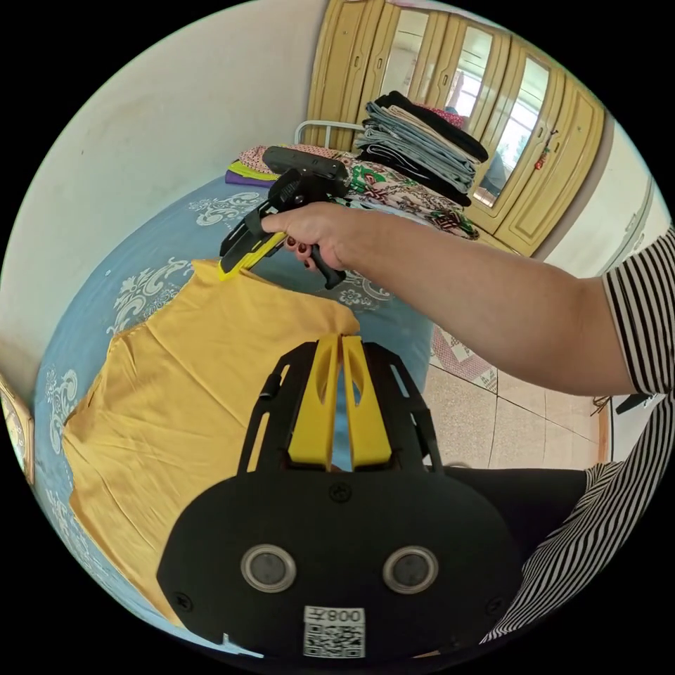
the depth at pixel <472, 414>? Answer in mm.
930
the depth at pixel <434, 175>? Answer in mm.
504
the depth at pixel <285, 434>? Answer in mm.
68
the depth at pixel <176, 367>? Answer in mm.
251
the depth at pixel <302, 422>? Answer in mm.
73
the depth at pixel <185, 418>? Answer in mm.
225
